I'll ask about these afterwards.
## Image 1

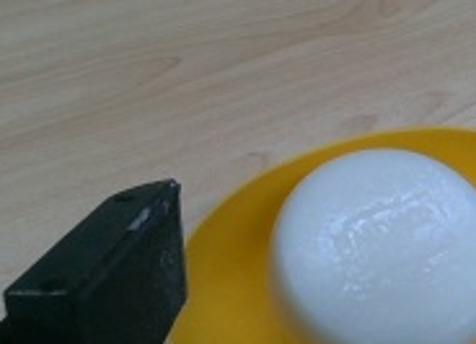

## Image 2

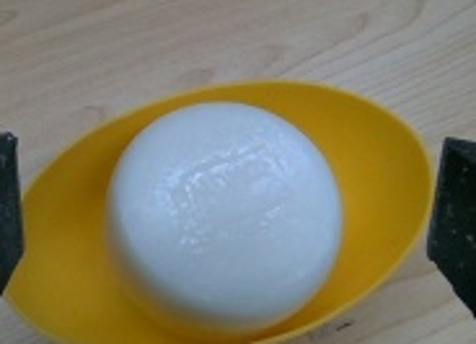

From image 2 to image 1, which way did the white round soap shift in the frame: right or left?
right
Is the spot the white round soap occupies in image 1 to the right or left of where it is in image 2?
right
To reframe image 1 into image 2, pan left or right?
right
